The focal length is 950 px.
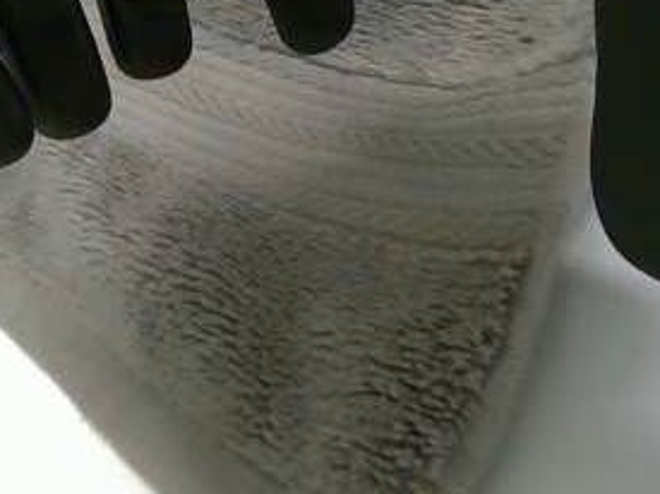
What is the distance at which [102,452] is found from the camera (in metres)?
0.22

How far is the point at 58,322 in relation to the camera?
0.793ft

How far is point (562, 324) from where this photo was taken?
184mm

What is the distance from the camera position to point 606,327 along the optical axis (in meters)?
0.18

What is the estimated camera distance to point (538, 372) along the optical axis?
18.0 cm

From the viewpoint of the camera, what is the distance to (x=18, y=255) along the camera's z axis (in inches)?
10.38

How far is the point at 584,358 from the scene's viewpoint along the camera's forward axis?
0.585ft

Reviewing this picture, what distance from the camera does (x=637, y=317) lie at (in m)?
0.18

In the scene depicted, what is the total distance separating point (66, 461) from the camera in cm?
22.0
